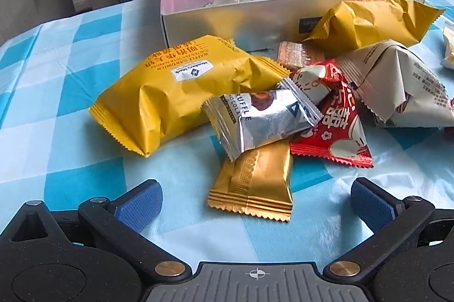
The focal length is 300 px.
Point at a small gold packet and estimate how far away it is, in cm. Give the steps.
Pixel: (252, 186)
Endpoints: (221, 168), (288, 181)
Apparent span = sqrt((288 - 221)^2 + (181 - 168)^2) = 68 px
Physical span ≈ 3.5 cm
Depth = focal length * physical span / apparent span = 300 * 3.5 / 68 = 15.4 cm
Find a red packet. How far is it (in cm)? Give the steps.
Pixel: (336, 139)
Endpoints: (330, 159), (345, 83)
Apparent span = sqrt((345 - 330)^2 + (159 - 83)^2) = 77 px
Physical span ≈ 4.3 cm
Depth = focal length * physical span / apparent span = 300 * 4.3 / 77 = 16.8 cm
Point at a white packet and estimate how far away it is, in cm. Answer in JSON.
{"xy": [385, 74], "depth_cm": 15.7}
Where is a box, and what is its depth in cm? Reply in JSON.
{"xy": [256, 24], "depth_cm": 23.1}
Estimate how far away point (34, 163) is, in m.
0.154
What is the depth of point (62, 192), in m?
0.142
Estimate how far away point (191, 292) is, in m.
0.052
